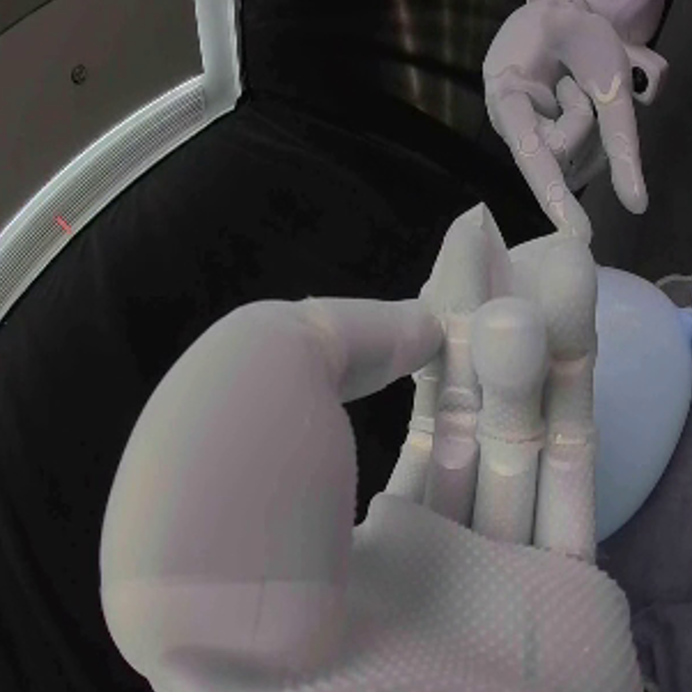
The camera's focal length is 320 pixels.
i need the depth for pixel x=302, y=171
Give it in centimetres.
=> 119.5 centimetres
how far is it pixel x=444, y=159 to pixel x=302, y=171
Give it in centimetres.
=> 57.9 centimetres
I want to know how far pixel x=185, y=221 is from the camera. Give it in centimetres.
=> 107.8 centimetres
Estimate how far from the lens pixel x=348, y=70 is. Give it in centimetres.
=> 112.5 centimetres
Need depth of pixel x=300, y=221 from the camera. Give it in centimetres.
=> 108.0 centimetres
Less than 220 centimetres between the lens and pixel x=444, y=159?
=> yes
